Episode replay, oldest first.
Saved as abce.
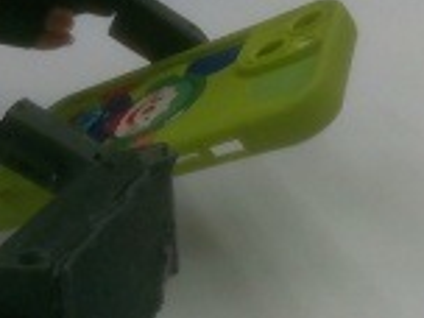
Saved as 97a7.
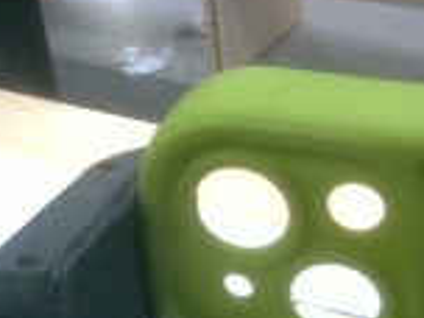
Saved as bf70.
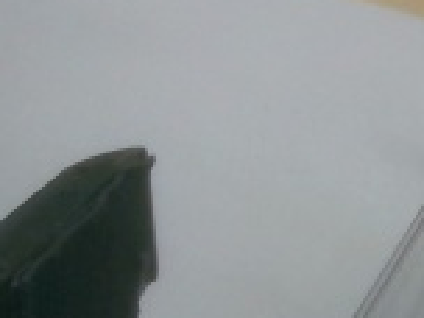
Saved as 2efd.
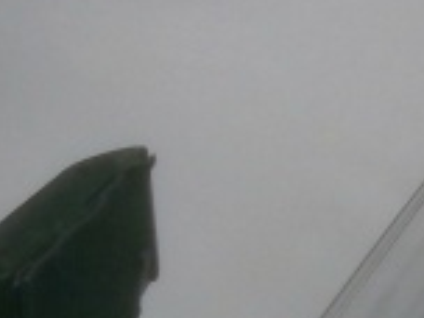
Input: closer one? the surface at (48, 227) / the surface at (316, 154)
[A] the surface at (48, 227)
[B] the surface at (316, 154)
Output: A
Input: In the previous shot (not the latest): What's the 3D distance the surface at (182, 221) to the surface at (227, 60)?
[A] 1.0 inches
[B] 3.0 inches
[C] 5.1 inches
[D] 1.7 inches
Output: C
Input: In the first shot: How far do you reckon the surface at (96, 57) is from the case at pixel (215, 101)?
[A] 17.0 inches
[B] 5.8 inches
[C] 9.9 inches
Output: C
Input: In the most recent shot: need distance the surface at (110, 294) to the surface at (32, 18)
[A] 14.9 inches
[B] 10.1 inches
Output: A
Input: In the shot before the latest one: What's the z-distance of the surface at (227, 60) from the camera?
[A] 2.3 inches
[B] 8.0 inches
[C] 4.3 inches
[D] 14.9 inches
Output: D
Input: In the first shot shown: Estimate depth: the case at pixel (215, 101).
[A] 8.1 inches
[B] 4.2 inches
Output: A
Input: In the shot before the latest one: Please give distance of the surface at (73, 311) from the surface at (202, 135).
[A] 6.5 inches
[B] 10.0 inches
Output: B
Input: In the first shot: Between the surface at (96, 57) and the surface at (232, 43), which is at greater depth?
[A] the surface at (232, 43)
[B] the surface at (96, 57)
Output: B
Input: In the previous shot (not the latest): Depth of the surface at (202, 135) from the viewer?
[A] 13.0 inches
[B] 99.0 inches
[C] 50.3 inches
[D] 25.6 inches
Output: A
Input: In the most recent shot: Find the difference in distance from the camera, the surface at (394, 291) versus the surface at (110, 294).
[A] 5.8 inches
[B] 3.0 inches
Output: A
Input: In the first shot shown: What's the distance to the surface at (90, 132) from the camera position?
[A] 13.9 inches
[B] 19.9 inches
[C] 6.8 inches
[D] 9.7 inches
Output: D
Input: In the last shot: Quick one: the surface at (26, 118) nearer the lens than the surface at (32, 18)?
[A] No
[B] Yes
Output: B
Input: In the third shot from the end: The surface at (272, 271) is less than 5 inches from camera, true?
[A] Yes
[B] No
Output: A
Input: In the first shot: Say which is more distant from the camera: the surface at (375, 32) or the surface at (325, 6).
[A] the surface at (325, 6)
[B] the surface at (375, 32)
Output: B
